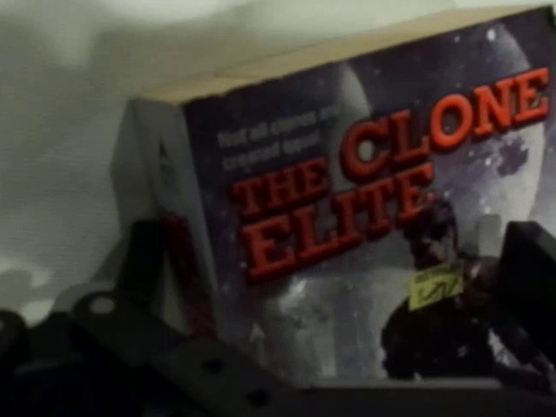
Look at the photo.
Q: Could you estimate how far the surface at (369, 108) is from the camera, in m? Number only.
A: 0.138
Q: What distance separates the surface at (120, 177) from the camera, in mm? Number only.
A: 144
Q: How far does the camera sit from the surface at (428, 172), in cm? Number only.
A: 14.9
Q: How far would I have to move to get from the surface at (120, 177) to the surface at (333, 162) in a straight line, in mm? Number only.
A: 49
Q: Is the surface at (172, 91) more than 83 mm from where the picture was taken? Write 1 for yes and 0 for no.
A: 1
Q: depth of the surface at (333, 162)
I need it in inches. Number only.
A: 5.4
